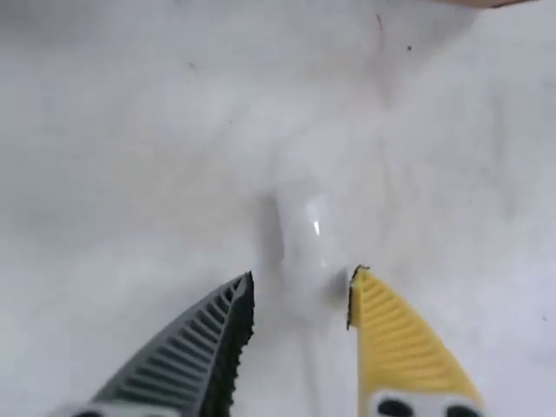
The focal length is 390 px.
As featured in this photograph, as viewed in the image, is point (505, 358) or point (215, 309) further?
point (505, 358)

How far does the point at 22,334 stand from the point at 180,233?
0.082 meters

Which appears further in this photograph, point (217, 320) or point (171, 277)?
point (171, 277)

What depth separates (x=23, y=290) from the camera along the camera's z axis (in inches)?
5.98

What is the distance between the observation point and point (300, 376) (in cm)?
17.4

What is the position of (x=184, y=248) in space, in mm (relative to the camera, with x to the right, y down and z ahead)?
(-35, 14, 146)

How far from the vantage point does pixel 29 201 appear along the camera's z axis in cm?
13.9

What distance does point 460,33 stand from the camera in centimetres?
11.9

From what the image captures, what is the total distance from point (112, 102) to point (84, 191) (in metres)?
0.034

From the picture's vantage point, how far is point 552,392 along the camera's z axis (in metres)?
0.175

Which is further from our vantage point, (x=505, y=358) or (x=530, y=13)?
(x=505, y=358)

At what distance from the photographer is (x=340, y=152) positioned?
5.26 inches

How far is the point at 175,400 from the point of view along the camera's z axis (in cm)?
8.0

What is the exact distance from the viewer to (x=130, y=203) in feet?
0.458

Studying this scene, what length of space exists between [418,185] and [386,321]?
0.187ft

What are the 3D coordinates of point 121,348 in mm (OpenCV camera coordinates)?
(-65, 57, 162)

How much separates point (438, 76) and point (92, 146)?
115 millimetres

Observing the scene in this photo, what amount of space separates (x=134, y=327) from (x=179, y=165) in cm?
7.1

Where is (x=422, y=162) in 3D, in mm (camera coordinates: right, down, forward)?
(49, -16, 135)

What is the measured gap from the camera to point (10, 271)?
148mm

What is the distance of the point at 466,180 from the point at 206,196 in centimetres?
9.2
